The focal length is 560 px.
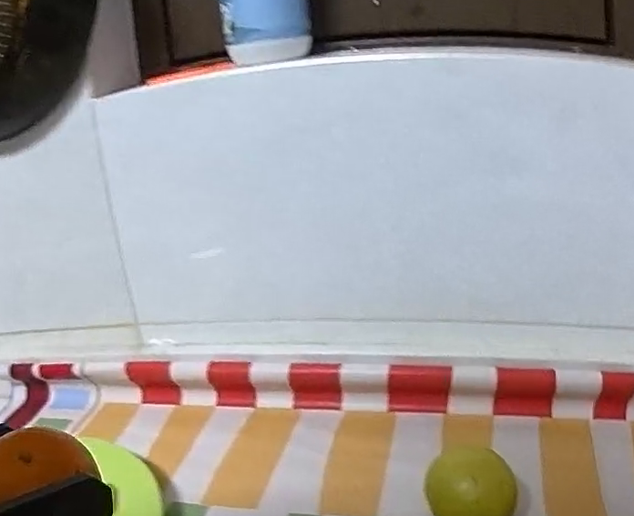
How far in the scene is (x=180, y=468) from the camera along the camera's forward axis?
35.5cm

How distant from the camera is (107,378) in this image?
0.439m

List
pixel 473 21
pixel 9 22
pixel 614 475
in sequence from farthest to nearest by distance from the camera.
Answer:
pixel 473 21, pixel 9 22, pixel 614 475

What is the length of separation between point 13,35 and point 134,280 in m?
0.219

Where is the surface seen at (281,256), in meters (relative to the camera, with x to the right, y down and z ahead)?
(-0.025, -0.001, 0.402)

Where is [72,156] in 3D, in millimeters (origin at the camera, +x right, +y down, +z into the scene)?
(-189, -89, 409)

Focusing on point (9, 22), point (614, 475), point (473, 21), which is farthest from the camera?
point (473, 21)

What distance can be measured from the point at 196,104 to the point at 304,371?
8.04 inches

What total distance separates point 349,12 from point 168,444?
347 mm

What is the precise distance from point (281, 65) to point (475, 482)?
28.0 cm

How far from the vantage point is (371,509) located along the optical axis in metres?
0.298

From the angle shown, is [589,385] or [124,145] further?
[124,145]

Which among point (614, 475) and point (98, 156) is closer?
point (614, 475)

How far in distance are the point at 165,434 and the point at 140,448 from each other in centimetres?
2.2

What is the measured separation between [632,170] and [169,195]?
31.8cm

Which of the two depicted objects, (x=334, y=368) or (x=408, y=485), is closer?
(x=408, y=485)

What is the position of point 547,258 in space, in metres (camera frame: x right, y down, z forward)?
(0.154, -0.005, 0.359)

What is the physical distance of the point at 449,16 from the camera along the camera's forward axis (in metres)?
0.386

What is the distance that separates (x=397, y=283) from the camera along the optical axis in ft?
1.276

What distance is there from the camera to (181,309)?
1.423 feet

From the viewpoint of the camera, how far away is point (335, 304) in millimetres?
405

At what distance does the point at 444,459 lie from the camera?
10.90 inches

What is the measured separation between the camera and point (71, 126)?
40.1 cm
